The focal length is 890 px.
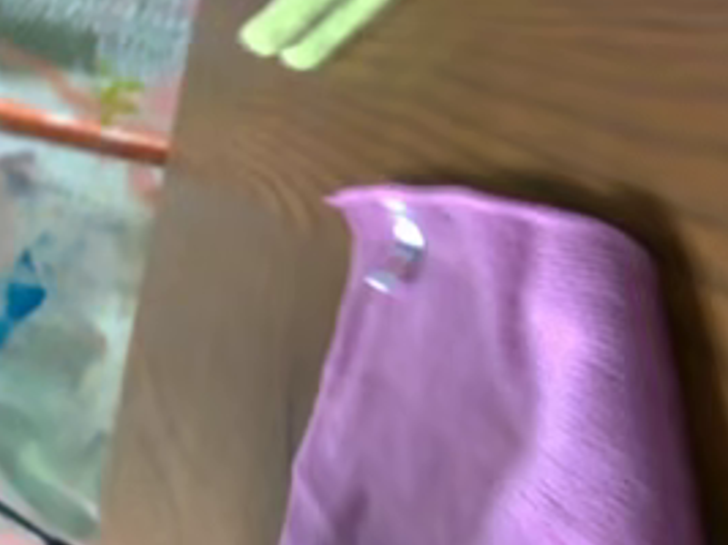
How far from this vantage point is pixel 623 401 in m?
0.20

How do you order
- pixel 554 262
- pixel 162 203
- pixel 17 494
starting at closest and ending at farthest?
pixel 554 262 → pixel 162 203 → pixel 17 494

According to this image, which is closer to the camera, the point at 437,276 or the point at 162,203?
the point at 437,276

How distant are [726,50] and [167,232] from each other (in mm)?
686

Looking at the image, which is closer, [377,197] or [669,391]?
[669,391]

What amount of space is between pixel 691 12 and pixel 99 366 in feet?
3.62

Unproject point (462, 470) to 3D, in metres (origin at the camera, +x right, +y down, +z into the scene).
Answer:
(0.029, 0.060, 0.268)

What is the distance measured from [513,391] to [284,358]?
21.9 cm

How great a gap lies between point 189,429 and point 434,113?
0.36 metres

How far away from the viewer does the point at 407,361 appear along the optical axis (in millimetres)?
316

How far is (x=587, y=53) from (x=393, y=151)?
125mm

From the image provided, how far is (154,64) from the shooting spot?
1161 mm

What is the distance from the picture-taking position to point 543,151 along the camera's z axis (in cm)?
26.9

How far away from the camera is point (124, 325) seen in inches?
47.87

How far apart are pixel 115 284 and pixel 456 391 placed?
0.99 meters

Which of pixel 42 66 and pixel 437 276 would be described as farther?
pixel 42 66

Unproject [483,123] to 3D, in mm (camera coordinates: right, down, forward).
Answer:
(39, -49, 306)

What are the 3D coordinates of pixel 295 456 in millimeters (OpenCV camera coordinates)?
(-32, 87, 412)

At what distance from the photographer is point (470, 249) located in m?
0.28

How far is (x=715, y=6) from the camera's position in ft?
0.71

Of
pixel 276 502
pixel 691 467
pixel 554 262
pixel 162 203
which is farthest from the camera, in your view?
pixel 162 203

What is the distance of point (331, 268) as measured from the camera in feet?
1.35

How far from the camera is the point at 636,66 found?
237 millimetres
